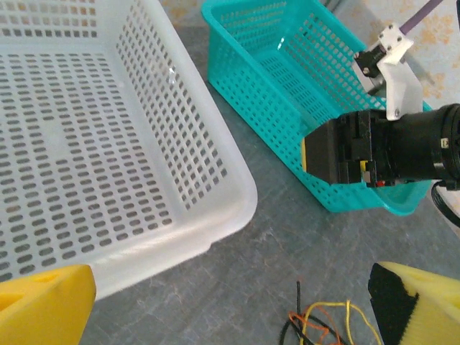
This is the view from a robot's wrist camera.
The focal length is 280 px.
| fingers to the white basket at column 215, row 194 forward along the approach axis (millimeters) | 158 |
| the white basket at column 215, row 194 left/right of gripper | left |
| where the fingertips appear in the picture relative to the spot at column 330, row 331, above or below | above |
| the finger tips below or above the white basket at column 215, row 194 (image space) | below |
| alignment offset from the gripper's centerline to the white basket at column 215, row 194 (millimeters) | left: 13, then down: 60 |
